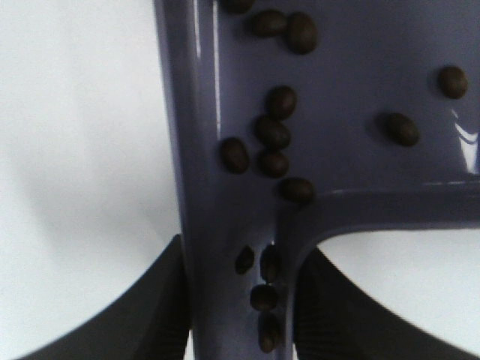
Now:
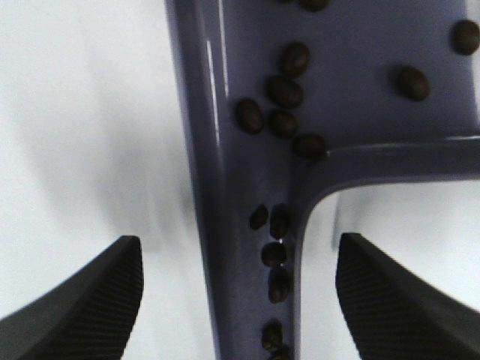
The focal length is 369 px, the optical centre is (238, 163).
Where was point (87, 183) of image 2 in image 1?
[65, 76]
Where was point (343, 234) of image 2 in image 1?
on the gripper
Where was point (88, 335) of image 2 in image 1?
on the gripper
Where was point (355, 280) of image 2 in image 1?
on the gripper
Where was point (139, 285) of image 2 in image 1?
on the gripper
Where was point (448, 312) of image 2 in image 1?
on the gripper
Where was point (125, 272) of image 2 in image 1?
on the gripper
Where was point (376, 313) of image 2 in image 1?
on the gripper
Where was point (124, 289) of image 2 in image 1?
on the gripper
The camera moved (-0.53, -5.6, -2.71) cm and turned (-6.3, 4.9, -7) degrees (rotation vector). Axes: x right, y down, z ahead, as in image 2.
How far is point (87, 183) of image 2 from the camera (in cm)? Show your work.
In image 1: (65, 76)
Lens distortion: small
With the camera's turn undone = (65, 76) rotated by (6.3, -4.9, 7) degrees = (33, 2)
Parallax in y = 2 - 183 = -181 px
Pixels from centre = 2 - 163 = -161 px
Depth = (focal length * move down - pixels from centre * move ahead) / parallax = (369 * (-5.6) - (-161) * (-2.71)) / (-181) = (-2066.4 - 436.31) / (-181) = -2502.71 / (-181) = 13.8 cm
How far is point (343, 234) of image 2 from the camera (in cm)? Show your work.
In image 1: it moves with the camera, so can't triangulate
Depth by eye ~ 11.8 cm
